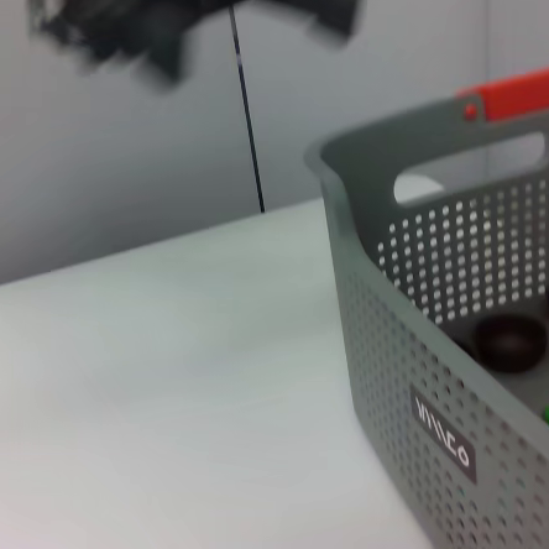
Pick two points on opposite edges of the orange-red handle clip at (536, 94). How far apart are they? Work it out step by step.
True span ≈ 2.5 cm
Edge pixels: (531, 73), (540, 110)
Span in pixels = √((540 − 531)² + (110 − 73)²) = 38 px
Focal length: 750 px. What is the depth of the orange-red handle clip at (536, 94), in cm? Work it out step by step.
Depth = focal length × true span / span in pixels = 750 × 2.5 / 38 = 49.3 cm
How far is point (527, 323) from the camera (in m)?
0.537
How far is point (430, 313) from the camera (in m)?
0.537
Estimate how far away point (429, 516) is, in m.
0.396
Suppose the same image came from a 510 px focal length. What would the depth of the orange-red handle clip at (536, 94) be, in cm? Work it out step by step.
Depth = focal length × true span / span in pixels = 510 × 2.5 / 38 = 33.6 cm
